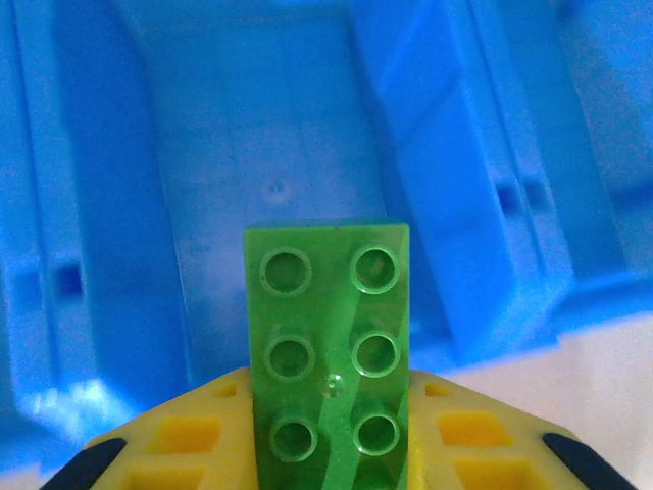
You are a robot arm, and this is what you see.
So how far away from us is the green six-stud brick at <327, 337> in this picture in cm? Format: JSON
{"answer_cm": 7.4}
Which one is more distant from the lens: the surface at <465, 286> or the surface at <575, 263>? Format: JSON
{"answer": "surface at <575, 263>"}
Give me the depth of the surface at <339, 434>. In cm, please. Format: JSON
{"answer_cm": 7.5}
By what amount is the surface at <637, 58> deeper than the surface at <433, 396> in cm? Format: JSON
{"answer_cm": 15.5}
Depth of the surface at <609, 285> from the viewer in cm? Format: JSON
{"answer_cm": 25.1}
